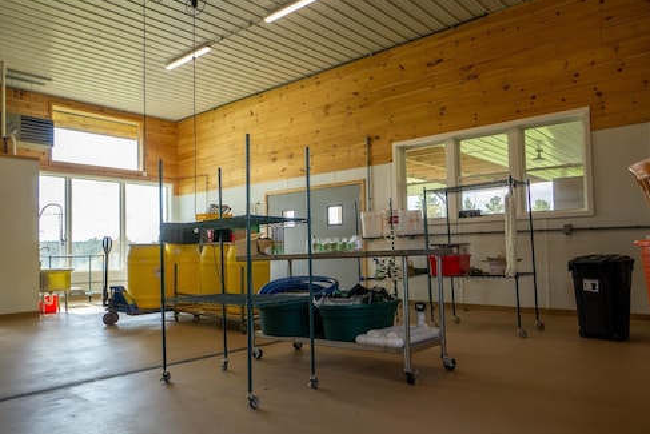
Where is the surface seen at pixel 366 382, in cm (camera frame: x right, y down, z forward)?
(28, 112, 318)

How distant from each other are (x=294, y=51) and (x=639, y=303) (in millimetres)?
5983

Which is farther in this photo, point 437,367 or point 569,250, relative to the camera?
point 569,250

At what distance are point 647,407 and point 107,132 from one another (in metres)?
10.6

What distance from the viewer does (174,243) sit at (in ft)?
22.2

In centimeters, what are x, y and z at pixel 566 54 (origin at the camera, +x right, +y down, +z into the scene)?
(297, -200, 607)

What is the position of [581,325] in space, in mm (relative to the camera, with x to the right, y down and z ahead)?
(2500, 1062, 4708)

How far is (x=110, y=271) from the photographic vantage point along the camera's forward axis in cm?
1024

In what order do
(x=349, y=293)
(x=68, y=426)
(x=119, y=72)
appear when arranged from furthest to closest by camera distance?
(x=119, y=72) > (x=349, y=293) > (x=68, y=426)

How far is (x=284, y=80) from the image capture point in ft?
29.8

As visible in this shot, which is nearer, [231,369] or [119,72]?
[231,369]

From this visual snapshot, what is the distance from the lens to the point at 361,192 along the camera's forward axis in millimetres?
7915

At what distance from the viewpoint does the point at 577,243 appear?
5813 mm

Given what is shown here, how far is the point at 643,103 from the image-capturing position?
5487 millimetres

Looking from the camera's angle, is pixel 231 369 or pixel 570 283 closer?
pixel 231 369

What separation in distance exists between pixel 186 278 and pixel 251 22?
3.76m

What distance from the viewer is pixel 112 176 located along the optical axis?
10251mm

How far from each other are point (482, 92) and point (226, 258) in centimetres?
411

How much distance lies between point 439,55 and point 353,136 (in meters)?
1.84

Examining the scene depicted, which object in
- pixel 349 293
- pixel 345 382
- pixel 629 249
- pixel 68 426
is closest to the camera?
pixel 68 426

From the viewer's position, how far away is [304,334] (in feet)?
12.4

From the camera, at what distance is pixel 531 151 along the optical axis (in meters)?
6.40

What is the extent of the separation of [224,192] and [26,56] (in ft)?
14.0
